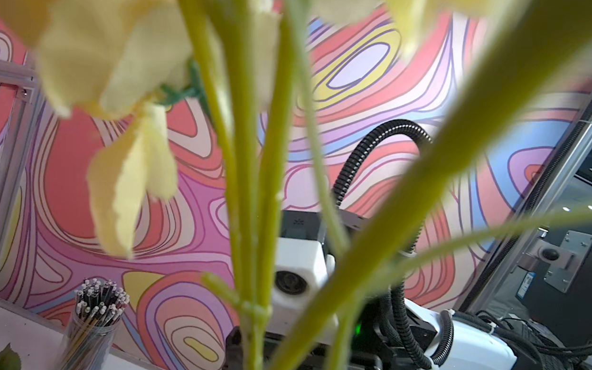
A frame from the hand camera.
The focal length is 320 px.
The extra depth of pixel column 203, row 196 over pixel column 461, row 362 is 26.2 cm.
Pixel column 461, row 362 and pixel column 583, row 93 are 60.1 cm apart.
The estimated distance from pixel column 535, row 259 to pixel column 203, row 196 is 70.6 cm.
In camera coordinates, pixel column 462, row 58 has a depth of 66.8 cm.
From the lens, pixel column 583, row 93 is about 71.9 cm away.
Pixel column 535, row 259 sits 75.1 cm from the camera.
Taking depth into account, pixel column 462, row 58 and pixel column 378, row 52 are 15.8 cm apart.
